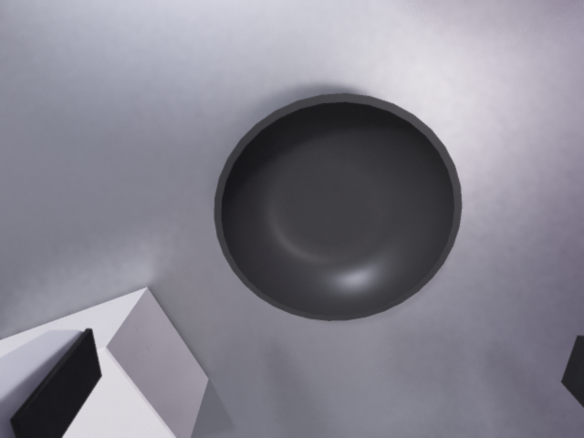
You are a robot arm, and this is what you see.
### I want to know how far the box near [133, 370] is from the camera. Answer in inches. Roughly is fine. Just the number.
6

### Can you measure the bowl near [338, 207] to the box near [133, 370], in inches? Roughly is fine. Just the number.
5

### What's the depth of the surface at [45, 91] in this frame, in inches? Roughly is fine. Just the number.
6

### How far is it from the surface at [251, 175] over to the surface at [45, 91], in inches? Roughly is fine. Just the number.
4

